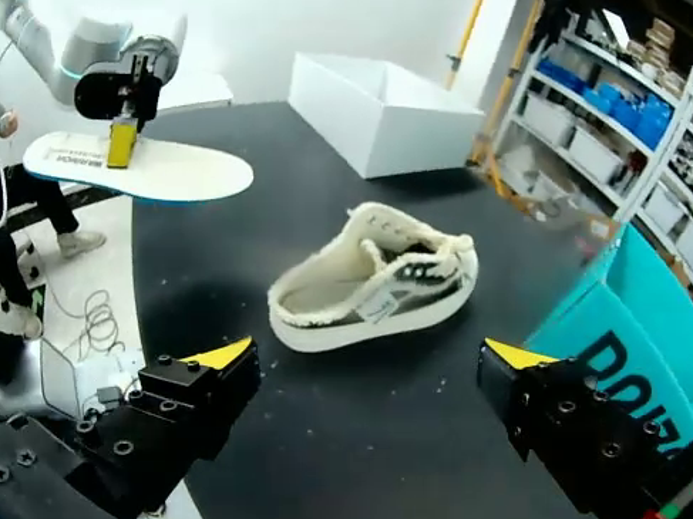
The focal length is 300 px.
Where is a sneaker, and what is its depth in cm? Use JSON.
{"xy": [393, 276], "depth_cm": 25.9}
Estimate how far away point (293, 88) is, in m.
0.667
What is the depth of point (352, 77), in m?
0.746
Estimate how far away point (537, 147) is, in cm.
216.5
